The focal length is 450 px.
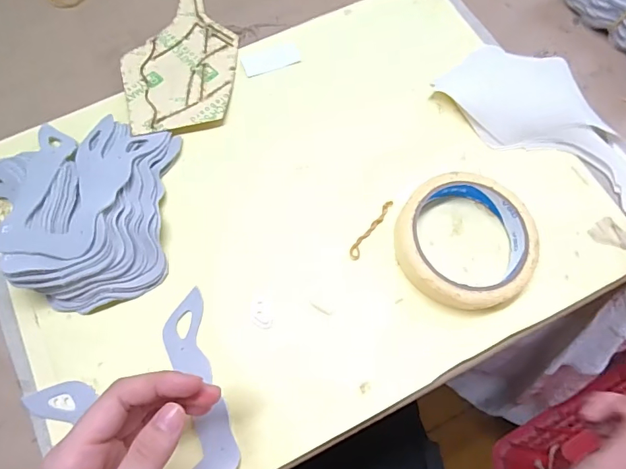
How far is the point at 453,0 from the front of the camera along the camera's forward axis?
0.423m

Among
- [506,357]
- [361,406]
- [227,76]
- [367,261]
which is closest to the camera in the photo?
[361,406]

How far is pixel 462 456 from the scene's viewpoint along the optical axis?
38.02 inches

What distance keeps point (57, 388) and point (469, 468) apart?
0.903 meters

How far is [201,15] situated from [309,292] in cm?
27.1

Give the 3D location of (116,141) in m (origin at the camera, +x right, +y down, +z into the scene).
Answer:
(-0.154, -0.073, 0.340)

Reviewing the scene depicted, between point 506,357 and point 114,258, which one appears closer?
point 114,258

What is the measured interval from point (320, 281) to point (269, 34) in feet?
0.755

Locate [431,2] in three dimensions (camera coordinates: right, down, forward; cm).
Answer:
(11.0, -21.7, 42.1)

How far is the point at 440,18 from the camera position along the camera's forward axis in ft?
1.365

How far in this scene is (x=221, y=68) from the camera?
1.249 feet

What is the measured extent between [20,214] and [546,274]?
38.3 cm

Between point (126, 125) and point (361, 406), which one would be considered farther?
point (126, 125)

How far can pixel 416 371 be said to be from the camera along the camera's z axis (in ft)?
1.028

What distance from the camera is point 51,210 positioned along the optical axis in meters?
0.312

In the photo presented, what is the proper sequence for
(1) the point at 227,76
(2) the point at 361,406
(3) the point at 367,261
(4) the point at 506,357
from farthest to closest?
(4) the point at 506,357
(1) the point at 227,76
(3) the point at 367,261
(2) the point at 361,406

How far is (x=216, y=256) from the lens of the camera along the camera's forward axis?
0.331 metres

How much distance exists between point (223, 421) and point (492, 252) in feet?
0.745

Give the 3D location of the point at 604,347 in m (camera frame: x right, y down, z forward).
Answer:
(0.292, 0.113, 0.478)

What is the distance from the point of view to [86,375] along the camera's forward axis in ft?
0.985

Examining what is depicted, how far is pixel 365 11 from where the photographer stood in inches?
16.29

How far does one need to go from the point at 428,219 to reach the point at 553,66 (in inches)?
6.91

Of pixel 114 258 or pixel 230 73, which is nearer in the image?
pixel 114 258
